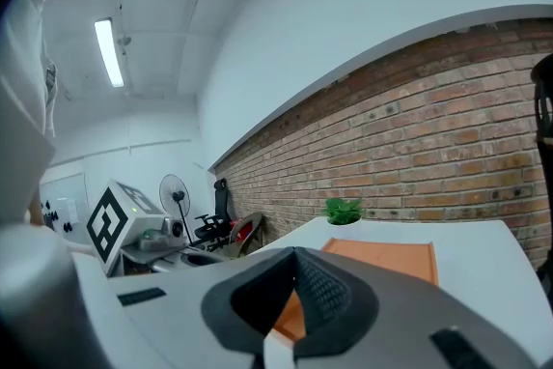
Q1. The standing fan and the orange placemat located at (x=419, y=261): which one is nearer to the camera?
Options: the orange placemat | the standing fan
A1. the orange placemat

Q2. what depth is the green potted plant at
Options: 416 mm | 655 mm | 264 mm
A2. 416 mm

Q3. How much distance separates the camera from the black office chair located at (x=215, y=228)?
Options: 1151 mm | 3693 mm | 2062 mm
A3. 2062 mm

